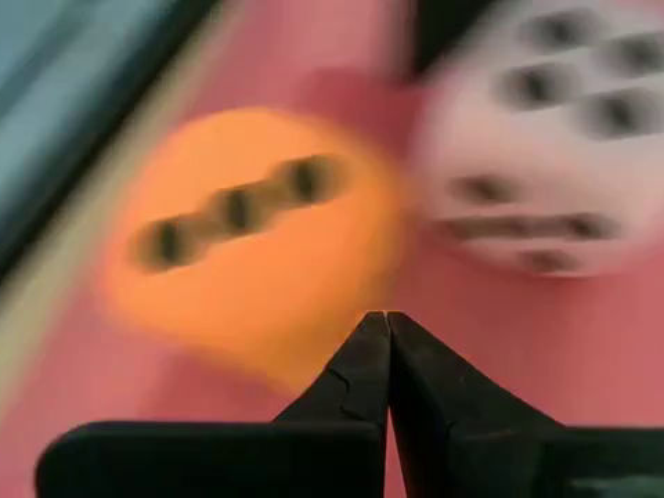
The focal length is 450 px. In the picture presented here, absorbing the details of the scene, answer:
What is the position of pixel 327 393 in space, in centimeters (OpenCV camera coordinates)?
(-0.1, 2.1, 6.6)

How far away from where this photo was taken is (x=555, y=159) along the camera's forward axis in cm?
12.8

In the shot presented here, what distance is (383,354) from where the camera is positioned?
8.1 cm

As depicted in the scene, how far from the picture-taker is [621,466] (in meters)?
0.035

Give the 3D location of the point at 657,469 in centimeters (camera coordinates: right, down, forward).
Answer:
(2.6, 1.8, 3.5)

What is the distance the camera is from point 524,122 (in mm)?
130

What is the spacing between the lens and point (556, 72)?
0.133 m

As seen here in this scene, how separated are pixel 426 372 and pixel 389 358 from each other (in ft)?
0.034

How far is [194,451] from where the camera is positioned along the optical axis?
0.119 feet

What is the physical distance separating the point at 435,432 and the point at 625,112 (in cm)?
11.6

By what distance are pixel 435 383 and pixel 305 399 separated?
0.020 meters

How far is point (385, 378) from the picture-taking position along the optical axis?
0.237ft

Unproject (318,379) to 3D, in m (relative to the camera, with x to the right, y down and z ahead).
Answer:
(-0.002, 0.021, 0.071)

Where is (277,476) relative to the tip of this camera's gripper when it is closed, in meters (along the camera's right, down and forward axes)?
(-0.016, -0.001, -0.072)

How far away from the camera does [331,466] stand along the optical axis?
36mm

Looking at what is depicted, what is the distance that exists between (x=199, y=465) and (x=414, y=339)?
5.8 centimetres

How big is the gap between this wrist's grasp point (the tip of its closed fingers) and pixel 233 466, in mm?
75

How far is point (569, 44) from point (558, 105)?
2.3cm

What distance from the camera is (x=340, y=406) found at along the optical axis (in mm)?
63
